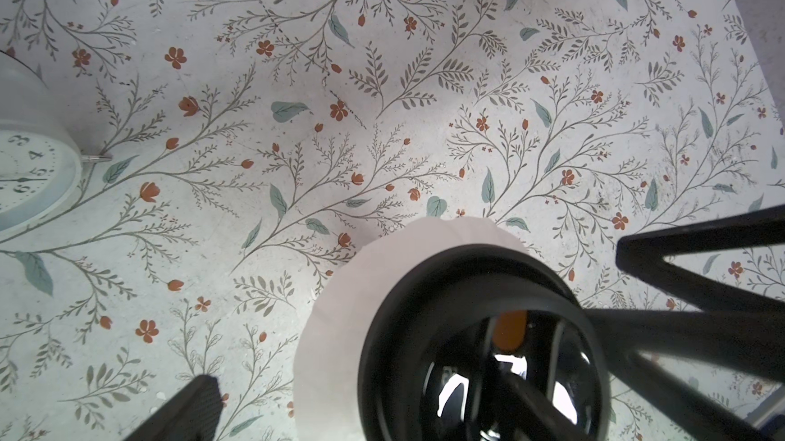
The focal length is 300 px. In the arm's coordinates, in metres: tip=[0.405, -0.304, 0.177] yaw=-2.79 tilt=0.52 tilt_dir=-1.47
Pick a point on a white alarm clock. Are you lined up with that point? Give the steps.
White alarm clock: at (17, 158)
Where the gripper would land: (337, 289)
Offset right in the image ≈ -0.193 m
Offset up in the image ≈ 0.090 m
Image right, in the arm's axes = (cos(yaw), sin(yaw)) = (cos(-2.79), sin(-2.79)) = (-0.939, -0.344)
Image up, in the arm's axes = (-sin(yaw), cos(yaw)) = (0.344, -0.939)
Move = offset right × image right + offset up × image up = -0.193 × (-0.939, -0.344) + 0.090 × (0.344, -0.939) = (0.212, -0.018) m
New position = tip + move = (0.405, -0.304) + (0.212, -0.018) = (0.617, -0.322) m
Length of the move = √(0.212² + (-0.018)²) = 0.213 m
Lined up (within 0.02 m)? 0.213 ≥ 0.02, so no
